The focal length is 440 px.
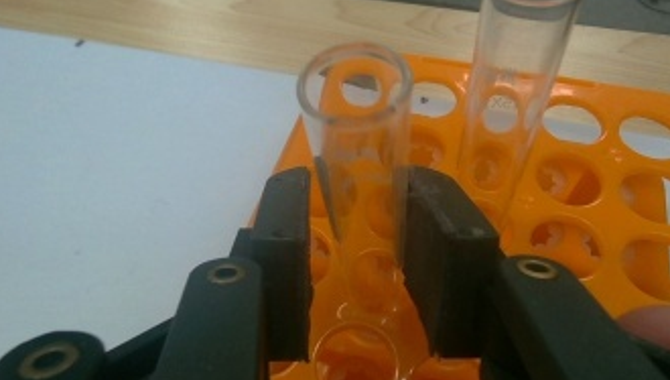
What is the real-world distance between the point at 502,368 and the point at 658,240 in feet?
0.249

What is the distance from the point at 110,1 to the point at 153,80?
0.128 meters

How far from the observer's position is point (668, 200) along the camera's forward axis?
129 millimetres

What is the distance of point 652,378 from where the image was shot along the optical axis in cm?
5.0

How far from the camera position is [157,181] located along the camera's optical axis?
0.649ft

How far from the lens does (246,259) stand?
7.5cm

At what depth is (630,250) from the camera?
118 mm

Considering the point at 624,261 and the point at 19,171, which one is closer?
the point at 624,261

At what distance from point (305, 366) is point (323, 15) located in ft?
0.807

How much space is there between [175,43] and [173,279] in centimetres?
17.7

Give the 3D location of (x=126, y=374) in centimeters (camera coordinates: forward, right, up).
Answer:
(6.2, -3.0, -2.7)

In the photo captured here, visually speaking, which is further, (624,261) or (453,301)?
(624,261)

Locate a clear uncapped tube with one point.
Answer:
[356, 118]

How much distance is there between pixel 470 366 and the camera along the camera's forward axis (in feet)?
0.329

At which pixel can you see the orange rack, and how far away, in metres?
(626, 187), 0.129 metres

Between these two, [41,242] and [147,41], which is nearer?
[41,242]

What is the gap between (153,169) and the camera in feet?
0.662

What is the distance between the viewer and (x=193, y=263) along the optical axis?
0.569 ft

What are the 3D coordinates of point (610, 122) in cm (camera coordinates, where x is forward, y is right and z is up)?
(14.0, 8.6, 2.1)
